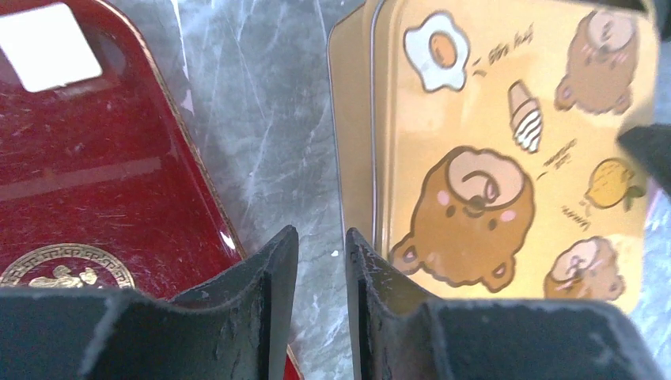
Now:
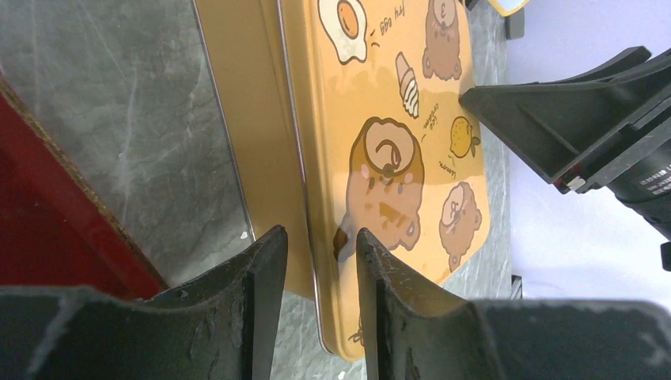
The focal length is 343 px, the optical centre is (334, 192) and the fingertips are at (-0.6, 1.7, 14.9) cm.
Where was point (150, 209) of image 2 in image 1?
[263, 216]
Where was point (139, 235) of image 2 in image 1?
[252, 234]
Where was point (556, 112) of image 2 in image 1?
out of view
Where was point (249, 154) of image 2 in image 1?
[349, 184]
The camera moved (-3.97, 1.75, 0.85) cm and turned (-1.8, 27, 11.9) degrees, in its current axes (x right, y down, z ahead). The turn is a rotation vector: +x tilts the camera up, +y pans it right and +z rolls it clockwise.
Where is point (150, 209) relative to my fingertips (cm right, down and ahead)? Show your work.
Same point in image 1: (263, 216)
Lens distortion: small
Without the rotation = (263, 216) rotated by (1.8, -27, -11.9) degrees = (69, 247)
Parallax in x = 69 - 150 = -81 px
Pixels from centre = 69 - 334 = -265 px
Depth = (focal length * move right - pixels from centre * move ahead) / parallax = (343 * (-3.97) - (-265) * 0.85) / (-81) = (-1361.71 - (-225.25)) / (-81) = -1136.46 / (-81) = 14.0 cm
Right of the camera = (x - centre x) * depth / focal length = (150 - 334) * 14.0 / 343 = -7.5 cm
Down from the camera = (y - centre y) * depth / focal length = (209 - 192) * 14.0 / 343 = 0.7 cm
Offset = (right, down, depth) - fingertips = (-7.5, 0.7, 14.0) - (-0.6, 1.7, 14.9) = (-6.9, -1.0, -0.9) cm
Would the fingertips close on that exact spot? no
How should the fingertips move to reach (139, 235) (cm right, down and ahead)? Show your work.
Same point in image 1: (252, 234)
Lens distortion: small
Without the rotation = (252, 234) rotated by (1.8, -27, -11.9) degrees = (58, 273)
Parallax in x = 58 - 139 = -81 px
Pixels from centre = 58 - 334 = -276 px
Depth = (focal length * move right - pixels from centre * move ahead) / parallax = (343 * (-3.97) - (-276) * 0.85) / (-81) = (-1361.71 - (-234.6)) / (-81) = -1127.11 / (-81) = 13.9 cm
Right of the camera = (x - centre x) * depth / focal length = (139 - 334) * 13.9 / 343 = -7.9 cm
Down from the camera = (y - centre y) * depth / focal length = (235 - 192) * 13.9 / 343 = 1.7 cm
Offset = (right, down, depth) - fingertips = (-7.9, 1.7, 13.9) - (-0.6, 1.7, 14.9) = (-7.3, 0.0, -1.0) cm
Would the fingertips close on that exact spot? no
